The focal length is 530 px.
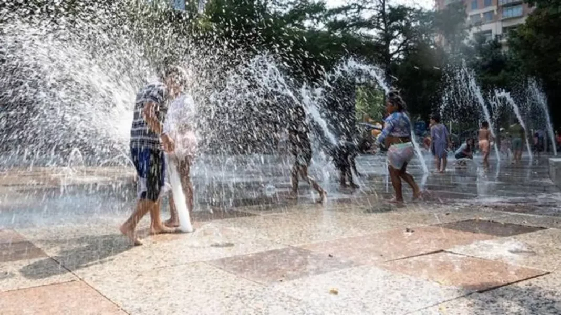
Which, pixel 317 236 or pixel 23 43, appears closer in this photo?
pixel 317 236

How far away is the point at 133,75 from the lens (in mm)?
15922

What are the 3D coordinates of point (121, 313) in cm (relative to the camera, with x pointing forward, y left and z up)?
(312, 93, -92)

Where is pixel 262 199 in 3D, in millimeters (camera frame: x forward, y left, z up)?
(8516, 281, -675)

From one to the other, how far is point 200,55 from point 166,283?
20698 mm

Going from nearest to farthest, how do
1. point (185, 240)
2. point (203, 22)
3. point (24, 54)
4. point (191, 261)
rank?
1. point (191, 261)
2. point (185, 240)
3. point (24, 54)
4. point (203, 22)

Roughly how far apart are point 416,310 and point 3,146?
921 inches

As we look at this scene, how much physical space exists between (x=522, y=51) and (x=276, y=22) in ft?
44.9

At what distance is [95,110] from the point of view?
46.5 feet

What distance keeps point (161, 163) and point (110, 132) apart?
831cm

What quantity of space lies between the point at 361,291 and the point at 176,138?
304cm

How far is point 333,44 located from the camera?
2853 centimetres

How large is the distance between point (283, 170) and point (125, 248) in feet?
33.5

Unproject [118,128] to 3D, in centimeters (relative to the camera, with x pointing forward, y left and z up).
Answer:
(1127, 342, 60)

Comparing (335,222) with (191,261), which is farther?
(335,222)

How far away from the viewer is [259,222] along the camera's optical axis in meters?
6.29

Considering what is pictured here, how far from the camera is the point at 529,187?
10.3 meters

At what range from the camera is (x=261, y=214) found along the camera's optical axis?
694cm

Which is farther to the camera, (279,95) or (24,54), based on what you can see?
(279,95)

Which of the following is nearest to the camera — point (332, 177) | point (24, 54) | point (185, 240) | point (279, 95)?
point (185, 240)

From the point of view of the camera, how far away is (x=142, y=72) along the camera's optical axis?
1659 centimetres

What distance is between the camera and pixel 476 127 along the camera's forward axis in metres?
44.8

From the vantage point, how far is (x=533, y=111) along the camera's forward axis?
3959 cm
